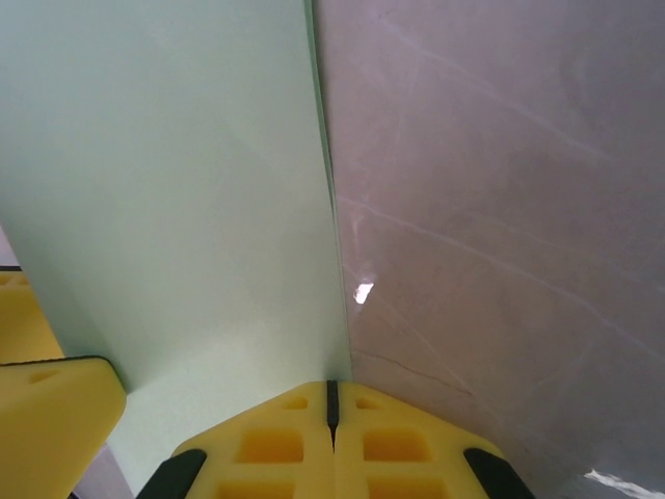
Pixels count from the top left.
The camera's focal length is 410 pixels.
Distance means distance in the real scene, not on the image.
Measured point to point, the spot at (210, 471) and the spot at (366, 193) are 4.8 centimetres apart.
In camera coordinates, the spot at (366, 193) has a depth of 6.8 centimetres.
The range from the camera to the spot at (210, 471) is 5.8 centimetres.
